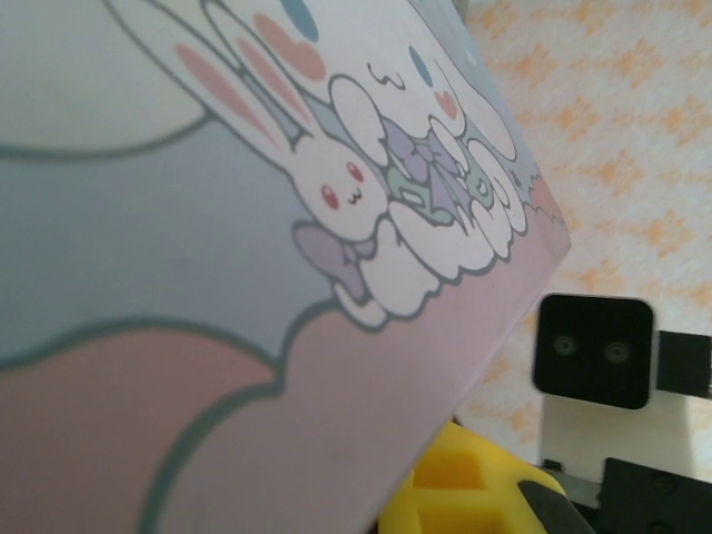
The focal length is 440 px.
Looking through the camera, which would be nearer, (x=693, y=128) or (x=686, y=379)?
(x=686, y=379)

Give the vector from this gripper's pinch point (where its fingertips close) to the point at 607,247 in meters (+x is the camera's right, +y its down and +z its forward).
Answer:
(0.340, -0.062, 0.482)

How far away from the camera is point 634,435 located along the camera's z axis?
15.6 centimetres

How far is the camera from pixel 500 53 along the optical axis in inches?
24.81

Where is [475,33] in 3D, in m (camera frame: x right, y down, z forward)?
(0.185, -0.347, 0.644)

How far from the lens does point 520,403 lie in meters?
0.61

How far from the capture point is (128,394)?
0.134ft

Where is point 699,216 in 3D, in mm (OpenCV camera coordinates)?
(431, -64, 536)

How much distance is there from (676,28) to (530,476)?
698mm

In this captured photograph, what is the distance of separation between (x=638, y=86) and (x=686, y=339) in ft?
1.79

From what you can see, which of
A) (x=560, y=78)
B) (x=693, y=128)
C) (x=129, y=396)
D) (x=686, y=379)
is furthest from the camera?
(x=560, y=78)

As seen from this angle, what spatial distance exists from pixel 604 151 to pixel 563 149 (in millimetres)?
50

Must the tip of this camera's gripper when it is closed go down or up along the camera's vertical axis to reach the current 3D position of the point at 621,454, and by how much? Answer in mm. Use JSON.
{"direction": "down", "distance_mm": 33}

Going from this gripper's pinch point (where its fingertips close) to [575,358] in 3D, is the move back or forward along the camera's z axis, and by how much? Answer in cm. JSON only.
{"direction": "forward", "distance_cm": 7.5}

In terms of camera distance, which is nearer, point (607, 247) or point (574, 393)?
point (574, 393)

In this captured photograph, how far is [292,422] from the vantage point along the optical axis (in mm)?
47

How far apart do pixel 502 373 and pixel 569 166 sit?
0.30m

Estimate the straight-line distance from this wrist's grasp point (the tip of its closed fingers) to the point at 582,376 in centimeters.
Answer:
11.4

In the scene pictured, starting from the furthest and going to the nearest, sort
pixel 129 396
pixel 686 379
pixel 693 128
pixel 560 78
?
pixel 560 78 → pixel 693 128 → pixel 686 379 → pixel 129 396

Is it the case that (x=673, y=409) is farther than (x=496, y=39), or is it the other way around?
(x=496, y=39)

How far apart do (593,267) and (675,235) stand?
0.10 meters

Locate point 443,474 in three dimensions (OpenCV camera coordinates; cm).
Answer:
(1.5, 3.2, 6.8)

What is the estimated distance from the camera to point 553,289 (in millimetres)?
603

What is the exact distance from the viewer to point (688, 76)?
0.54m

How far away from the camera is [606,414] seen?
0.533 ft

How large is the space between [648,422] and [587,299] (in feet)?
0.16

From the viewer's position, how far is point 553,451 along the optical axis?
171 millimetres
